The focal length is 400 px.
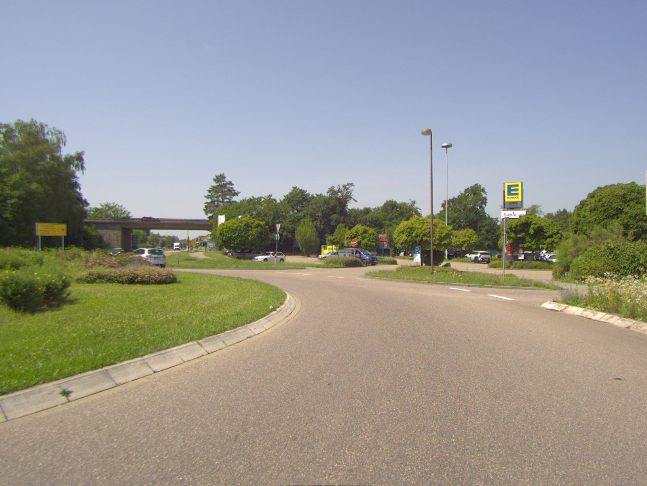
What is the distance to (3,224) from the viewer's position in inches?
2037

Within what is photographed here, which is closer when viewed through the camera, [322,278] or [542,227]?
[322,278]

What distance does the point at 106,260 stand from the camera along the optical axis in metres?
14.9

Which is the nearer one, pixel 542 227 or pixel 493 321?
pixel 493 321

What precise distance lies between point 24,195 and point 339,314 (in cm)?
6289

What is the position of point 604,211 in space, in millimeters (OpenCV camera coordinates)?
(15907, -1709, 22425)

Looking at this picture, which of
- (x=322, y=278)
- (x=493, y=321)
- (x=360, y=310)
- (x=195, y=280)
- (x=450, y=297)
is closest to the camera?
(x=493, y=321)

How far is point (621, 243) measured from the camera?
19.2 meters

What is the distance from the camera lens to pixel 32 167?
63.2 m

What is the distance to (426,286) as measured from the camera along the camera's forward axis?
16339 mm

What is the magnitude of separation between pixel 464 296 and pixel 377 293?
110 inches

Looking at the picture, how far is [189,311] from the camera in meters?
8.21

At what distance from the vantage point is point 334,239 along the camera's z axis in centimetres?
7036

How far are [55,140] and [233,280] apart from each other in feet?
232

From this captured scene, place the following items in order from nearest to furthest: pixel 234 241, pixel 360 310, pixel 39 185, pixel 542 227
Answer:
1. pixel 360 310
2. pixel 542 227
3. pixel 234 241
4. pixel 39 185

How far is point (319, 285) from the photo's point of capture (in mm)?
16163

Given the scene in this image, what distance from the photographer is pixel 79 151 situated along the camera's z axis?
73.0 metres

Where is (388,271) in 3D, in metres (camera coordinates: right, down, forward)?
(3.72, 1.58, 22.84)

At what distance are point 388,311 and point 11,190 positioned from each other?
206 ft

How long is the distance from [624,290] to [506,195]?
3375 centimetres

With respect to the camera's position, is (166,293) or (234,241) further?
(234,241)

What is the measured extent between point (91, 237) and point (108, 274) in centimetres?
7644

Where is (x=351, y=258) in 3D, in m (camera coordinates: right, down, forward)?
(2.76, 1.47, 39.77)
